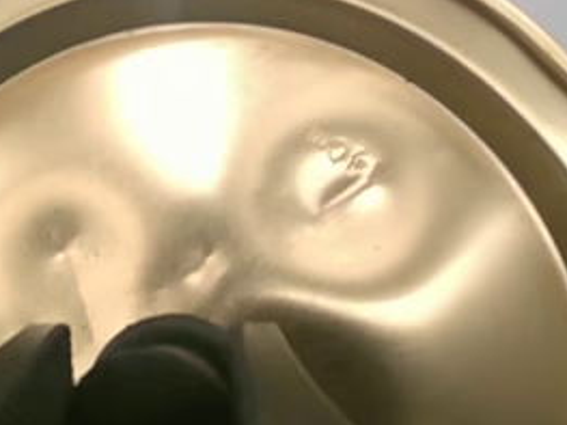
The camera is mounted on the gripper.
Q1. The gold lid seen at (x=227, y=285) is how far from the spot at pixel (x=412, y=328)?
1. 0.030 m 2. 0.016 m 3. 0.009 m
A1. 1.

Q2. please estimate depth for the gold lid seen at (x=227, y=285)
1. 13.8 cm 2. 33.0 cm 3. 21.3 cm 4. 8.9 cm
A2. 1.

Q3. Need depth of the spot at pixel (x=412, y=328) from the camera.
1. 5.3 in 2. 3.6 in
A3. 1.

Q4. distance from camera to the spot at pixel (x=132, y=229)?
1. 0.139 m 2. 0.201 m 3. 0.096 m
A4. 1.

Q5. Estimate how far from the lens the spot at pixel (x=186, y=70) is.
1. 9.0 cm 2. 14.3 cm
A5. 2.

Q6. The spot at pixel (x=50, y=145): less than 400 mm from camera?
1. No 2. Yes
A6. 2.

